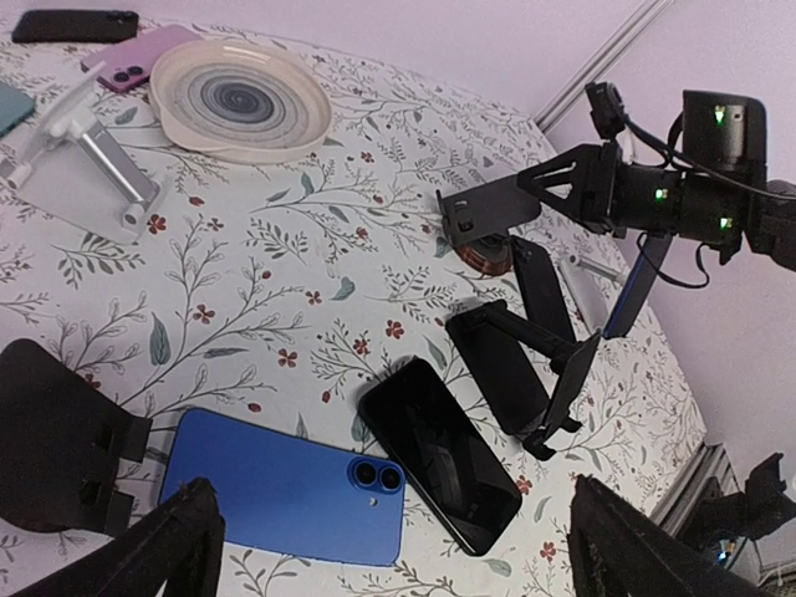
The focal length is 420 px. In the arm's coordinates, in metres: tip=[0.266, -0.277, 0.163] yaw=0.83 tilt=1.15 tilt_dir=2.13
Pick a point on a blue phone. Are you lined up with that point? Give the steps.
Blue phone: pixel (287, 485)
Where the gripper would land if lowered straight down: (253, 529)
Offset right in the image ~ 0.018 m
Offset up in the image ~ 0.029 m
Image right, in the arm's axes = (cos(yaw), sin(yaw)) = (cos(0.83), sin(0.83)) = (0.675, 0.738)
Image up, in the arm's axes = (-sin(yaw), cos(yaw)) = (-0.738, 0.675)
Move = offset right * image right + offset up * image up = 0.018 * (0.675, 0.738) + 0.029 * (-0.738, 0.675) = (-0.009, 0.033) m
Goal = tip + move = (0.266, -0.277) + (-0.009, 0.033) = (0.257, -0.244) m
Distance to move = sqrt((-0.009)**2 + 0.033**2) = 0.034 m
Lined up (within 0.02 m)? 0.034 >= 0.02, so no
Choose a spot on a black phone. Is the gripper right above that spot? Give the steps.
Black phone: pixel (439, 454)
Where the gripper would land if lowered straight down: (253, 529)
Offset right in the image ~ 0.124 m
Offset up in the image ~ 0.062 m
Image right, in the arm's axes = (cos(yaw), sin(yaw)) = (cos(0.83), sin(0.83)) = (0.675, 0.738)
Image up, in the arm's axes = (-sin(yaw), cos(yaw)) = (-0.738, 0.675)
Move = offset right * image right + offset up * image up = 0.124 * (0.675, 0.738) + 0.062 * (-0.738, 0.675) = (0.038, 0.133) m
Goal = tip + move = (0.266, -0.277) + (0.038, 0.133) = (0.304, -0.144) m
Distance to move = sqrt(0.038**2 + 0.133**2) = 0.138 m
Lined up (within 0.02 m)? 0.138 >= 0.02, so no
